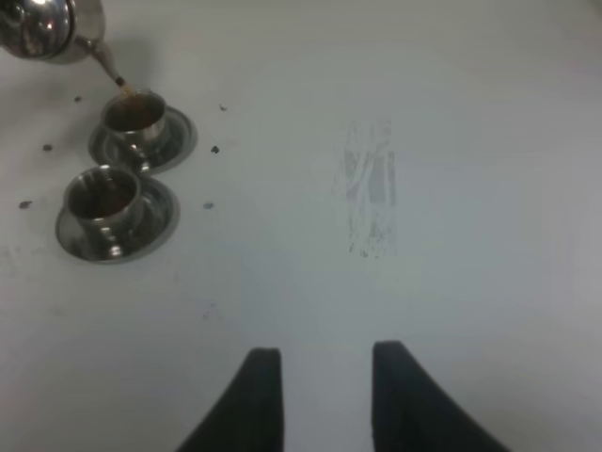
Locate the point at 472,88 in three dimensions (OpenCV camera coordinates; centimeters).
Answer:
(17.4, -14.2, 57.2)

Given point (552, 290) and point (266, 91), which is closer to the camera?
point (552, 290)

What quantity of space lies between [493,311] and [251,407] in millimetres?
352

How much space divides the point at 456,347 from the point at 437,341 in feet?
0.04

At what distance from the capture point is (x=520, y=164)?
50.1 cm

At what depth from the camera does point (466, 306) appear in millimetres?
412

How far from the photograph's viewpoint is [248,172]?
510 mm

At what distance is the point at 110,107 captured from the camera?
513mm

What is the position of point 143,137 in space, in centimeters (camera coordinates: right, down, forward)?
(-13.5, -8.1, 49.5)

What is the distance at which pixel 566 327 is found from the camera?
398 mm

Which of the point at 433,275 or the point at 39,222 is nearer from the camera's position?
the point at 433,275

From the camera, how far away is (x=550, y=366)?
38.0 centimetres

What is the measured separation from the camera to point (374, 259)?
0.44 m

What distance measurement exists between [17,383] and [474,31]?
56.1 cm

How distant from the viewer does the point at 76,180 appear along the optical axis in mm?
450

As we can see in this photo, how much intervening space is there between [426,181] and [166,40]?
35.3 cm

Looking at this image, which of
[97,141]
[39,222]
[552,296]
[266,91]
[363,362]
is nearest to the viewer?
[363,362]
